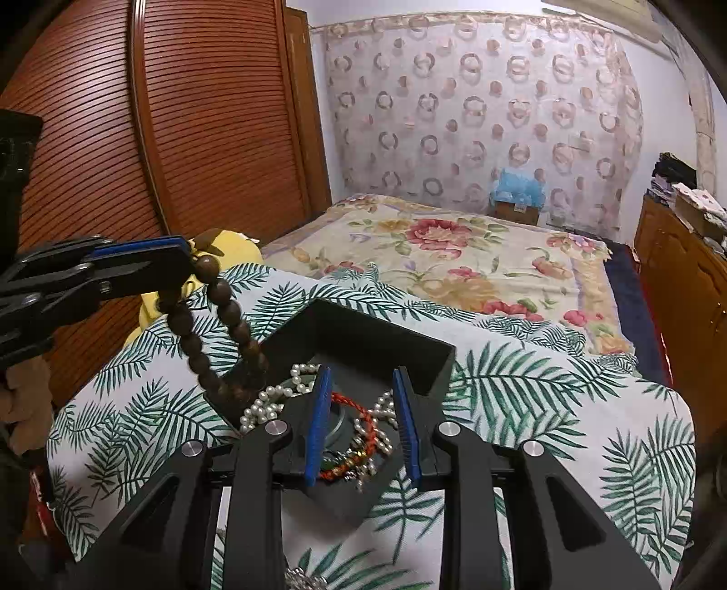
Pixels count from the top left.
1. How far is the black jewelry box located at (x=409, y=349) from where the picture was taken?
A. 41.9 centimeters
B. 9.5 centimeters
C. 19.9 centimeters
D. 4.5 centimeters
C
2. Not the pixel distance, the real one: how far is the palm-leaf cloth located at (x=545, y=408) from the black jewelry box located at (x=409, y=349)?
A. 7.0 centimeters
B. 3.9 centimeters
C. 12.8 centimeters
C
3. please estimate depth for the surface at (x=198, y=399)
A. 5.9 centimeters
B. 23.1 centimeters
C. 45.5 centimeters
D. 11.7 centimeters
B
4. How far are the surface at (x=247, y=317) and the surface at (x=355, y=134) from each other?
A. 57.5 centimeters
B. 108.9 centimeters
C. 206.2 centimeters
C
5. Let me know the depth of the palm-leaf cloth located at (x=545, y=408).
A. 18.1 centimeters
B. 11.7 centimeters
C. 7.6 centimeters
A
